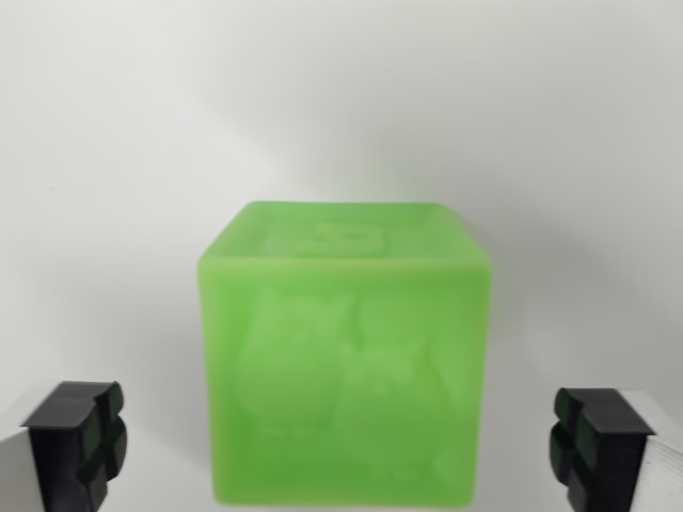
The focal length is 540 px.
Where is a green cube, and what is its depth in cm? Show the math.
Position in the image: (345, 309)
Endpoints: (206, 353), (484, 355)
Size in the image = √((484 - 206)² + (355 - 353)²) = 278 px
Physical size ≈ 5.1 cm
Distance from the camera = focal length · physical size / size in the image = 540 · 5.1 / 278 = 9.9 cm
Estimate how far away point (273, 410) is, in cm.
10.3
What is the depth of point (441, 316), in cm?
9.9
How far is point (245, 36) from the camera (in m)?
0.133
